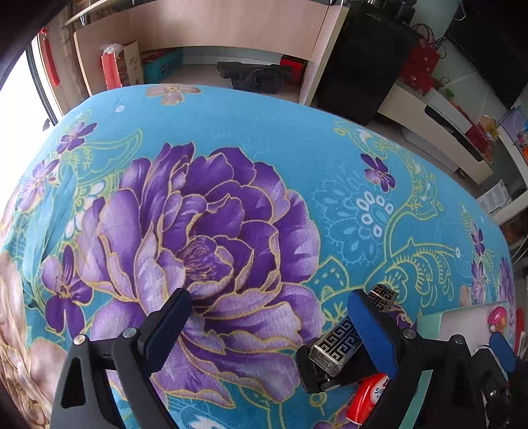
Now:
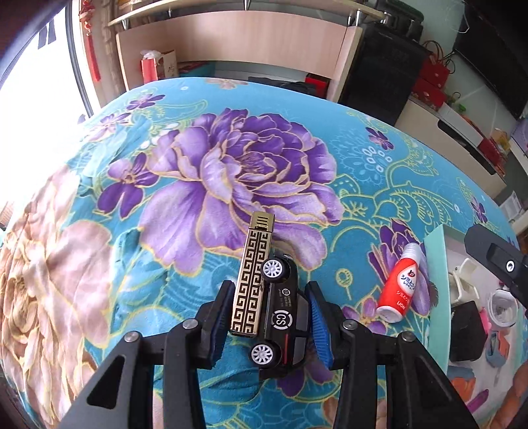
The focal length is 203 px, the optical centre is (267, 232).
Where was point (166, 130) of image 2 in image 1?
[90, 198]
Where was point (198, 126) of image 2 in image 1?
[127, 189]
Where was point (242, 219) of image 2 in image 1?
[197, 357]
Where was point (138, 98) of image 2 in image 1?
[70, 130]
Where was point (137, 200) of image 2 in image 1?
[81, 323]
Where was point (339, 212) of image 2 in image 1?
[318, 325]
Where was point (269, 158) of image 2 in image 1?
[223, 247]
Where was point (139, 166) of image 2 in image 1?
[69, 269]
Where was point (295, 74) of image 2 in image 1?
[269, 56]
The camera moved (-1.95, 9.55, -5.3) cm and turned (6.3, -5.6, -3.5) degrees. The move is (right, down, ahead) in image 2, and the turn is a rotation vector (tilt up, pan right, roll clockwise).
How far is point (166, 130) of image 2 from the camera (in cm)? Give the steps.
Match in image 1: (90, 198)
Lens distortion: too large to triangulate
Depth ≈ 19.4 cm
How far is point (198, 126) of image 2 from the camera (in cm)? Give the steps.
Match in image 1: (127, 189)
Lens distortion: too large to triangulate
Depth ≈ 20.1 cm
